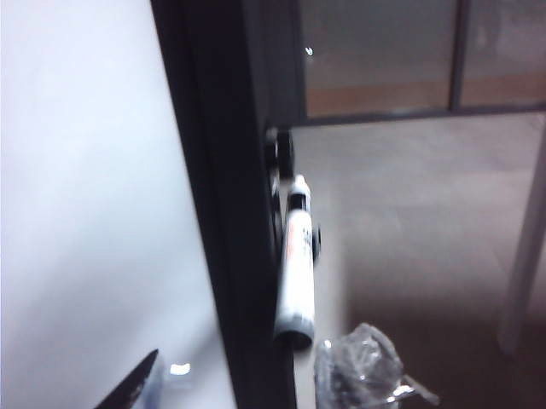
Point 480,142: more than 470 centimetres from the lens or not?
no
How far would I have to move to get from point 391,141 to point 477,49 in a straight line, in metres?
About 0.873 metres.
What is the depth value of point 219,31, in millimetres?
About 134 millimetres from the camera.
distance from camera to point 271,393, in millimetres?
Roughly 222 millimetres.
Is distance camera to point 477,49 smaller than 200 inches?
yes
